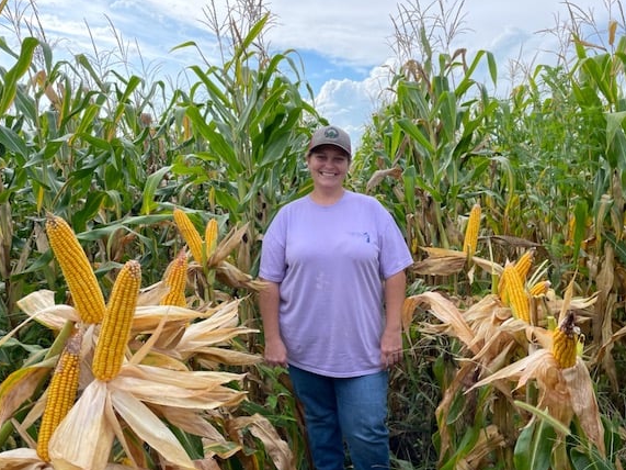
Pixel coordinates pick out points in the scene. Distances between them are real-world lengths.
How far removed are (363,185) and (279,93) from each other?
2.51m

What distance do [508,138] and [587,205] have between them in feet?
3.02

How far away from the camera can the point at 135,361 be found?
70.2 inches

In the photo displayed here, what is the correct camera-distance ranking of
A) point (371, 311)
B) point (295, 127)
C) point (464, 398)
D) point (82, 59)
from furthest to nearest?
1. point (82, 59)
2. point (295, 127)
3. point (371, 311)
4. point (464, 398)

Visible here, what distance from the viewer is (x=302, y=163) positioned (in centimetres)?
531

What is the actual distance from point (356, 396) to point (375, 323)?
1.49 feet

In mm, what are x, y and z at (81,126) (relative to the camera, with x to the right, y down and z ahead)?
(-1587, -741, 3810)

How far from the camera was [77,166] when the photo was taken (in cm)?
406

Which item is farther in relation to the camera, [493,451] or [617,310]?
[617,310]

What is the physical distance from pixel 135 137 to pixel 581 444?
4.68 m

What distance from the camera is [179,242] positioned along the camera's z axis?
4374mm

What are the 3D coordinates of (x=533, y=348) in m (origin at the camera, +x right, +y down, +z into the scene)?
(0.90, 0.46, 2.25)

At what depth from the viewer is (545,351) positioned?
204cm

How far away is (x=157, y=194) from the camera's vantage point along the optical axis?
4715 millimetres

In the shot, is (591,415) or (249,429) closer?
(591,415)

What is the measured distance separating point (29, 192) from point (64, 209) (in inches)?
35.9

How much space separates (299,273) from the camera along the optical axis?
336cm

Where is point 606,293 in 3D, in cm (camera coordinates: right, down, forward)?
(188, 38, 353)

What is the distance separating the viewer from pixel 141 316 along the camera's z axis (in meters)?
1.88

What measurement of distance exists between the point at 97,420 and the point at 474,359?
1554mm

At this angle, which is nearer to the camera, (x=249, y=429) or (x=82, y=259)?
(x=82, y=259)

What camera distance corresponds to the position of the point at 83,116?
3930 millimetres

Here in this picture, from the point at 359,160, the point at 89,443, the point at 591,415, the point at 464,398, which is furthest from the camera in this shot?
the point at 359,160
